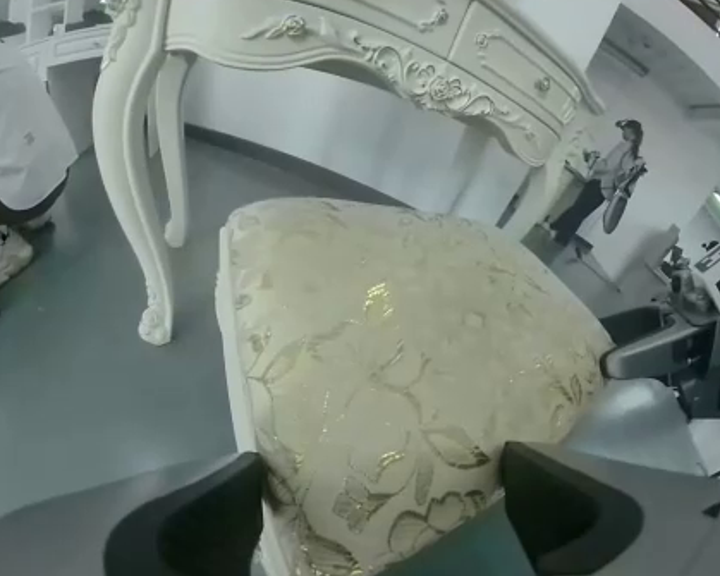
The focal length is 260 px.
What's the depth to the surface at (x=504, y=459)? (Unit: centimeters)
I'd estimate 7.1 cm.
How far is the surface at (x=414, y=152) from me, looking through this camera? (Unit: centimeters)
114.6 cm, roughly.
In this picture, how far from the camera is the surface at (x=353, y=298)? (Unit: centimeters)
Maybe 10.8 cm.
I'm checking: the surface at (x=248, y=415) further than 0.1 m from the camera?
nope
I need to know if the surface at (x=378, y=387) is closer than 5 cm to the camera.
nope
